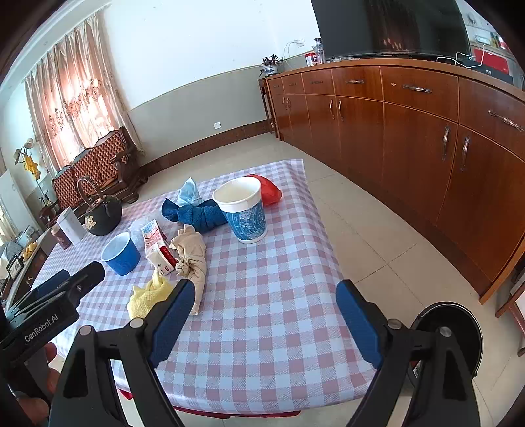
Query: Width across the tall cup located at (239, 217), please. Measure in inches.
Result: about 2.2 inches
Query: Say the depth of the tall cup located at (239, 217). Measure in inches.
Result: about 10.8 inches
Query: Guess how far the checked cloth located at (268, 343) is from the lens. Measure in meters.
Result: about 0.188 meters
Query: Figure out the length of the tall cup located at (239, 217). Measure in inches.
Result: about 4.0 inches
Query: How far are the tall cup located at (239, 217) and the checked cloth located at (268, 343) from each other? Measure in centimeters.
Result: about 16.5 centimeters
